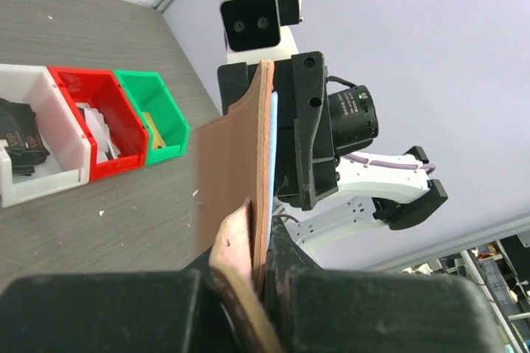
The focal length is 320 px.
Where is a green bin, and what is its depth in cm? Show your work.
Position in the image: (143, 84)
Opposite edges: (142, 71), (171, 157)
Apparent span = √((171 − 142)² + (157 − 71)²) = 91 px
Physical span ≈ 18.5 cm
Depth = focal length × physical span ÷ apparent span = 320 × 18.5 ÷ 91 = 65.1 cm
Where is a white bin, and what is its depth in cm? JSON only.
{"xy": [22, 84], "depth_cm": 46.9}
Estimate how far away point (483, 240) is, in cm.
77.4
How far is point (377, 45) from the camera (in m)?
0.779
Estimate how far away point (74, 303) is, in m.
0.032
